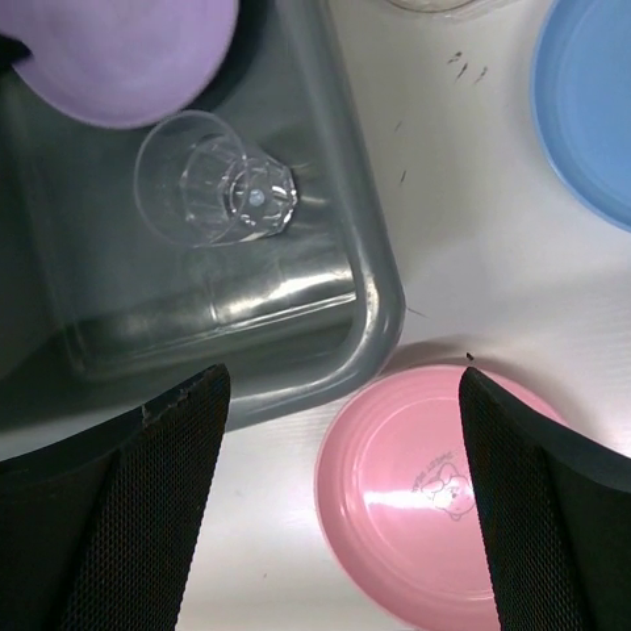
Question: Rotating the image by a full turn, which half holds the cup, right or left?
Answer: left

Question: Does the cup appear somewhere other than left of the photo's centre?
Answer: no

